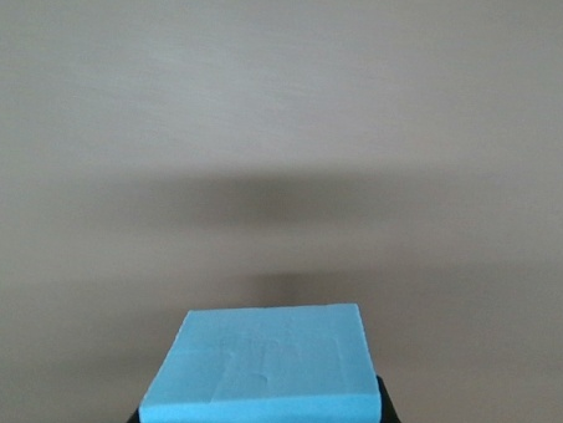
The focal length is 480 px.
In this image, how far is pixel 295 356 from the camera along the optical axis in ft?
0.480

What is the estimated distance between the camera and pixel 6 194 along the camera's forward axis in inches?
10.64

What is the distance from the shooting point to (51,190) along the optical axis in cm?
27.1

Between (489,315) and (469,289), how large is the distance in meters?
0.022

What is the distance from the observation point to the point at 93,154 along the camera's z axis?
0.269m

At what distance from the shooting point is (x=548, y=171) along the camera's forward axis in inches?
11.03

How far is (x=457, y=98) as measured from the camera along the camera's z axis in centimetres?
27.1

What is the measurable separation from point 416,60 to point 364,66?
30 millimetres

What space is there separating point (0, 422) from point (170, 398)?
22.7 cm

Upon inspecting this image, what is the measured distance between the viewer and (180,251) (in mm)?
279

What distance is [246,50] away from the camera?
10.34 inches

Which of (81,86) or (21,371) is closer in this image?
(81,86)

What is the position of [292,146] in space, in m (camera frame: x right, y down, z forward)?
(0.006, -0.037, 0.272)

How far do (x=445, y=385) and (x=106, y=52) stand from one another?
28.0 cm

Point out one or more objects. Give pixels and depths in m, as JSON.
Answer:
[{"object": "blue block", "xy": [262, 391], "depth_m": 0.130}]

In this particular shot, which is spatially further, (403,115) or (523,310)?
(523,310)

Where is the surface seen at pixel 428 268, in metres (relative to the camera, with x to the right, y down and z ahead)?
(0.089, 0.034, 0.287)
